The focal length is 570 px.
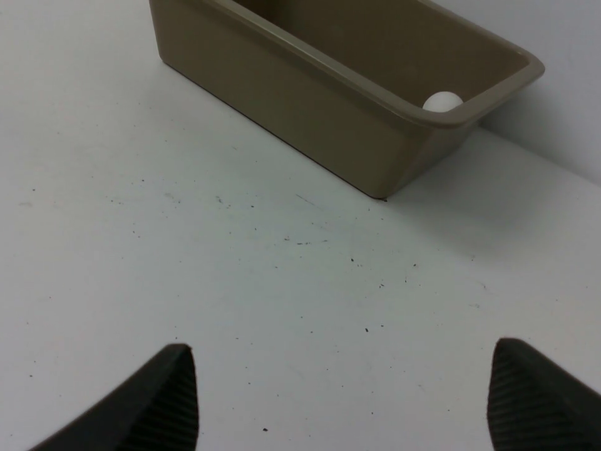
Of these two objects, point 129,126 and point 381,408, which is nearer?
point 381,408

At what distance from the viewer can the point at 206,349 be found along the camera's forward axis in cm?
29.2

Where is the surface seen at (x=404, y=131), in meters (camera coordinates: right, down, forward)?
(0.068, -0.061, 0.366)

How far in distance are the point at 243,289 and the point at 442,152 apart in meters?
0.230

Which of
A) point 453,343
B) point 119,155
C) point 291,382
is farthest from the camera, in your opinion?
point 119,155

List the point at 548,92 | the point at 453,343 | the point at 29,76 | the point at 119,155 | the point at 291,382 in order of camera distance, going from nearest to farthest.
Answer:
the point at 291,382
the point at 453,343
the point at 119,155
the point at 29,76
the point at 548,92

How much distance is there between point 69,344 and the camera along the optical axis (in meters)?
0.276

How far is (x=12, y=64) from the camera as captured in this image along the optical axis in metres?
0.446

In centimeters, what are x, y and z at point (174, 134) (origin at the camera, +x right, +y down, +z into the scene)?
(-9.4, -6.8, 42.9)

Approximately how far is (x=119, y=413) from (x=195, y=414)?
0.099 ft

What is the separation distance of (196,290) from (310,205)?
11.9cm

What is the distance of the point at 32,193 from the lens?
1.137 ft

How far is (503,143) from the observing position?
1.849ft

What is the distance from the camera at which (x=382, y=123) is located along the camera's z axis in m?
0.374

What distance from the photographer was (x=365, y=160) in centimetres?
40.8

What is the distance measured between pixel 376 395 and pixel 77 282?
16.8cm

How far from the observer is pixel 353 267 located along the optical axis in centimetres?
36.7

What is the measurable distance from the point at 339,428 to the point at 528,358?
190mm

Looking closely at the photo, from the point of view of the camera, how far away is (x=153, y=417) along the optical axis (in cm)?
9.2

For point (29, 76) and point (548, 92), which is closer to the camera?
point (29, 76)

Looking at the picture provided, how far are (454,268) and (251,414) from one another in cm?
18.8

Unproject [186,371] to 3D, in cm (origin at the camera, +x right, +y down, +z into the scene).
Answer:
(-2.2, 2.8, 10.9)

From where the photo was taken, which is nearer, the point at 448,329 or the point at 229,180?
the point at 448,329
